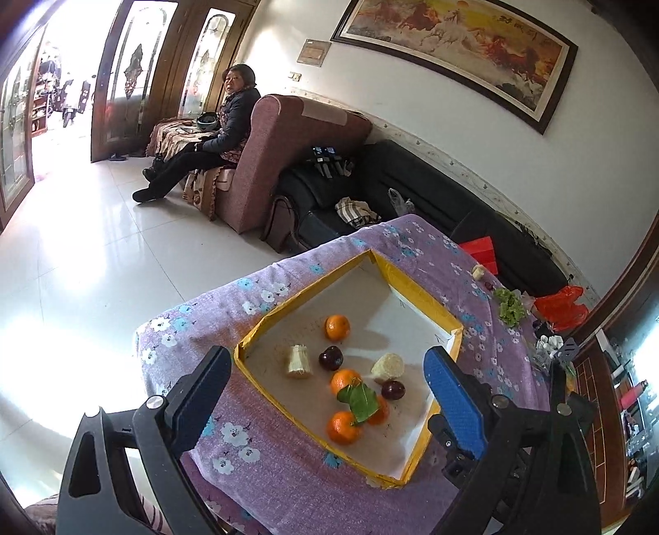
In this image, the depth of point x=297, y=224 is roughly 1.44 meters.
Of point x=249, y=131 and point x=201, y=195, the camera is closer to point x=249, y=131.
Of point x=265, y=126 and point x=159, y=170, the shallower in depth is point x=265, y=126.
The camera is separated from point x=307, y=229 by 1.37 meters.
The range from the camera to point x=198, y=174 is 1.46 meters.
